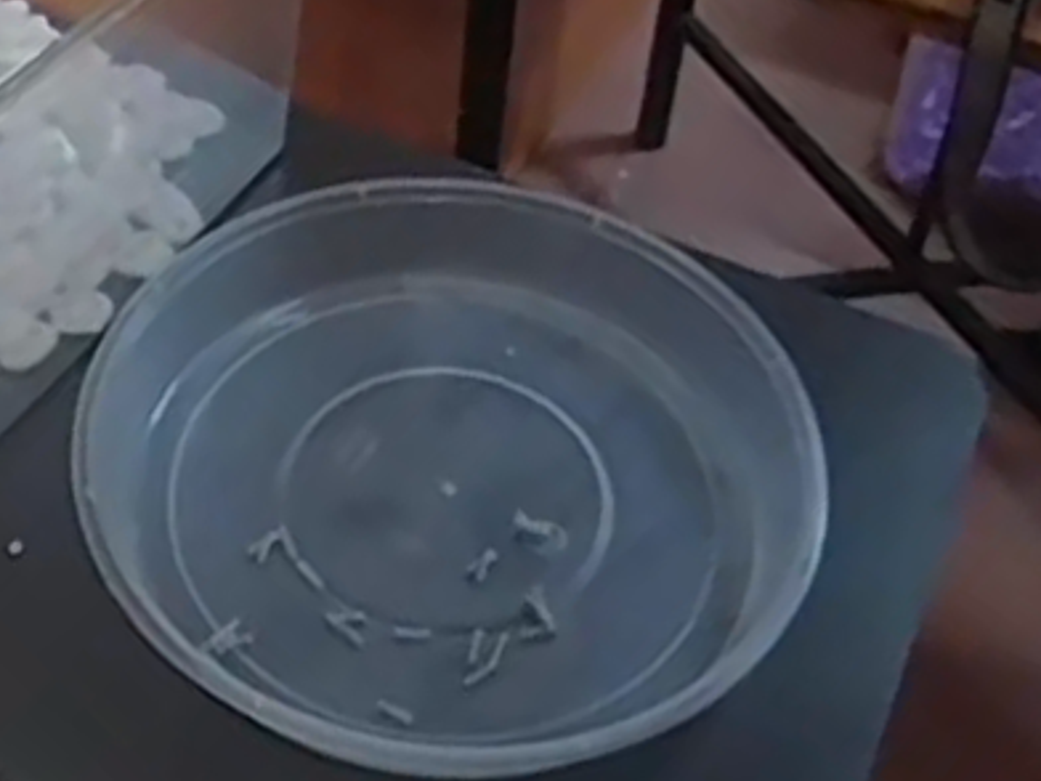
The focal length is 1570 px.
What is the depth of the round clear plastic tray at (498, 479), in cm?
51.7
